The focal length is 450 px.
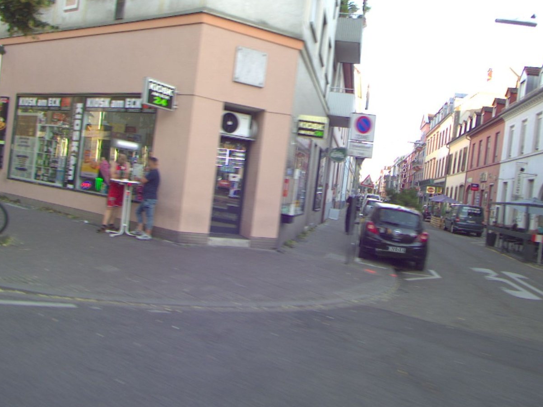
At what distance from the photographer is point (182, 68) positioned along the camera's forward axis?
9254mm

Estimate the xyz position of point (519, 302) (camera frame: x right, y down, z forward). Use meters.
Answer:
(4.74, 1.81, 8.24)

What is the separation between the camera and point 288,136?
9.78m

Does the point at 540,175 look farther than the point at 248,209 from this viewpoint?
Yes

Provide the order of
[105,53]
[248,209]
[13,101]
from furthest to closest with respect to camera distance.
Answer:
[13,101] → [105,53] → [248,209]

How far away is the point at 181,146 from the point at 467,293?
6.41 metres

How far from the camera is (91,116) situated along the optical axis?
11332 millimetres

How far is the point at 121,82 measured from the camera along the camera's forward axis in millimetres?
10310

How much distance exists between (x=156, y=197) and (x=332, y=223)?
550 inches

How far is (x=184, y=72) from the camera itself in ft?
30.0

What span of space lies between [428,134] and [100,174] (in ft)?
221

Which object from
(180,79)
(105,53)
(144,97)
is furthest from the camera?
(105,53)

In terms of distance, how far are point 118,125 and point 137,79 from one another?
6148mm

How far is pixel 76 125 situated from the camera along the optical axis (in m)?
11.2

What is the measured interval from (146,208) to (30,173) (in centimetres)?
533

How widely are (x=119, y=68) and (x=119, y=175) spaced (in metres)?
2.60

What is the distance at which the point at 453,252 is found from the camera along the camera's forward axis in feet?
52.4

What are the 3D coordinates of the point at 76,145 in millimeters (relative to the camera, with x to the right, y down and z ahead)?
(-4713, -1381, 11176)

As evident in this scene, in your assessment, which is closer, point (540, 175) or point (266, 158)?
point (266, 158)

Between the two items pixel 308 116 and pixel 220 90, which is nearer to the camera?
pixel 220 90

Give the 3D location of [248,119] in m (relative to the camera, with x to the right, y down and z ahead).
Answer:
(-0.49, -1.77, 9.80)

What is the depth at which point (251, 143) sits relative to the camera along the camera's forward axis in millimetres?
10215

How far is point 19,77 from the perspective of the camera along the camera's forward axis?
42.0ft
